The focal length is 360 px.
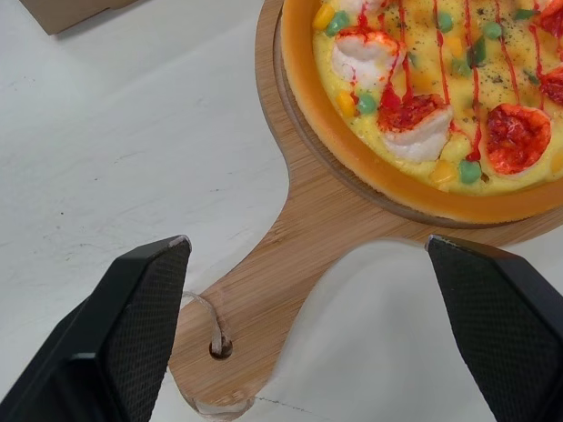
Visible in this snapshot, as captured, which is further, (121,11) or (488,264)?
(121,11)

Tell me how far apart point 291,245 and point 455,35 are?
119 mm

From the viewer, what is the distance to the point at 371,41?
14.8cm

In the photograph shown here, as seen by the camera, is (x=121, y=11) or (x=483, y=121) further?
(x=121, y=11)

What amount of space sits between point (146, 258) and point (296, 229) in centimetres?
8.7

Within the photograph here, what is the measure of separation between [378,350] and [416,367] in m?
0.018

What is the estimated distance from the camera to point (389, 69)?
15.2cm

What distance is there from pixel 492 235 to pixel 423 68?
0.264ft

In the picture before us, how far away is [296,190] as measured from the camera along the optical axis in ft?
0.527

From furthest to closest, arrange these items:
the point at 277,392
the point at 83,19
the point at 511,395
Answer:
the point at 83,19 > the point at 277,392 > the point at 511,395

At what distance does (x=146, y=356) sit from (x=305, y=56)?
134 millimetres

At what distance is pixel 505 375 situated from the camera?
70 mm

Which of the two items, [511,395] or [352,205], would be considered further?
[352,205]

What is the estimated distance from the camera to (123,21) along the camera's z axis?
188mm

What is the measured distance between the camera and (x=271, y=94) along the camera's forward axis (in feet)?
0.568

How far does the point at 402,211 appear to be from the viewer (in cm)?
15.6

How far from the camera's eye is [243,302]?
0.490 ft

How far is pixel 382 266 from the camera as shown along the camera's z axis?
0.157m

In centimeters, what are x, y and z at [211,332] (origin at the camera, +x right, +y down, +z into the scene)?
(-2.9, 5.0, 14.6)

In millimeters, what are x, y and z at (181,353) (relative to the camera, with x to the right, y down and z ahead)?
(-41, 58, 144)

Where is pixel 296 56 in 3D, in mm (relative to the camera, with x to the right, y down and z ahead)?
(7, -67, 155)

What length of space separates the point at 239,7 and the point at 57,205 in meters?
0.138

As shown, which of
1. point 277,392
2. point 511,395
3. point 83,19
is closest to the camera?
point 511,395
